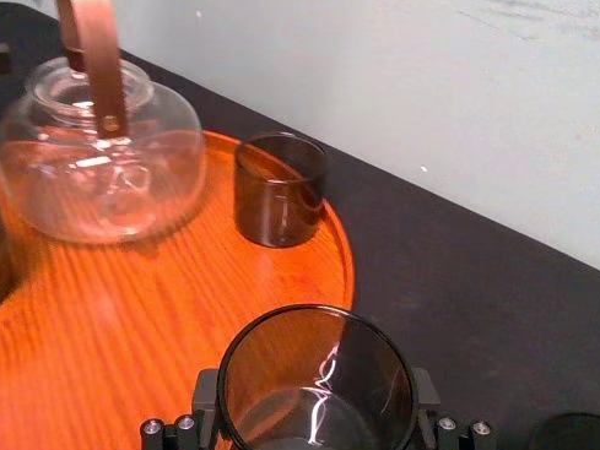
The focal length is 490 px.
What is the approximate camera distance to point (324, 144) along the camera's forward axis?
0.492 metres

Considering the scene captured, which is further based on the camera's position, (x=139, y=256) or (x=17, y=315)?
(x=139, y=256)

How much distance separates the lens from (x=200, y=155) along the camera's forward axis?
0.357 m

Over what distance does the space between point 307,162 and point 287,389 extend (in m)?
0.204

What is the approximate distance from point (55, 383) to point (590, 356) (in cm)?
31.8

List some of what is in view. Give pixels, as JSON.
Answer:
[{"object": "smoky dark glass", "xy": [318, 386]}]

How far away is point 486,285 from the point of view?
1.135 ft

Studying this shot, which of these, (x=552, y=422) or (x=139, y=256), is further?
(x=139, y=256)

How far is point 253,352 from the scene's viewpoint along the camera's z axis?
0.181 meters

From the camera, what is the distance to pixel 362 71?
1.446 ft

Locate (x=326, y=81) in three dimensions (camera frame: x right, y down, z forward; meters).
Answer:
(0.026, -0.138, 0.470)

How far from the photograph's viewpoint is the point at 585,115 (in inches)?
13.55

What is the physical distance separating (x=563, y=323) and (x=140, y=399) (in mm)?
273

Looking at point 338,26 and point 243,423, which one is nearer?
point 243,423

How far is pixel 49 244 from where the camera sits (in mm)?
332

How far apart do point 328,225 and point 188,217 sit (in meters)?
0.107

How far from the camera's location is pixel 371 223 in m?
0.391

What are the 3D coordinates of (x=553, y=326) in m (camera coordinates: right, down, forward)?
(0.170, 0.068, 0.320)
